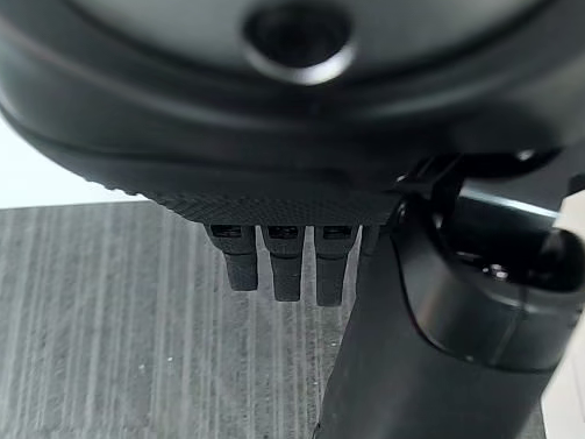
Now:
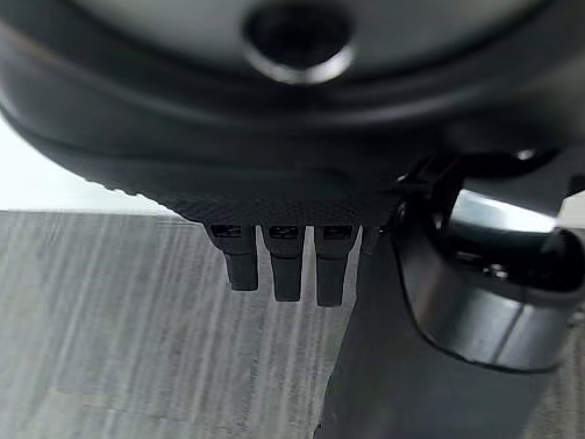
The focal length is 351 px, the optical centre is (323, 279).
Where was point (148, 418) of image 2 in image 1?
[37, 433]
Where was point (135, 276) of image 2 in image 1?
[1, 283]
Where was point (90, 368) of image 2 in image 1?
out of view
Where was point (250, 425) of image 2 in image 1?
[154, 419]
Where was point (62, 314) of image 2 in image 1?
out of view
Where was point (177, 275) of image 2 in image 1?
[51, 275]
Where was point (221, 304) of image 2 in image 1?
[107, 300]
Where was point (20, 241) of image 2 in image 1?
out of view
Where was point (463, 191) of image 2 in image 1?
on the gripper
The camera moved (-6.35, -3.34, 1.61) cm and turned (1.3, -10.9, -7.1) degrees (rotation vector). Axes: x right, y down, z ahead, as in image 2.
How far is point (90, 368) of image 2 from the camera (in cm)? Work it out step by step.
Match in image 1: out of view, so can't triangulate
Depth by eye ≈ 64.4 cm
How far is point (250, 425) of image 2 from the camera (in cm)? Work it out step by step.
Match in image 1: (154, 419)
Lens distortion: small
Without the rotation = (154, 419) rotated by (-1.3, 10.9, 7.1) degrees = (214, 401)
Shift in x = 214 - 250 = -36 px
Pixels from centre = 214 - 323 = -109 px
Depth = (focal length × move right - pixels from centre × move ahead) / shift = (351 × (-6.35) - (-109) × 1.61) / (-36) = (-2228.85 - (-175.49)) / (-36) = -2053.36 / (-36) = 57.0 cm
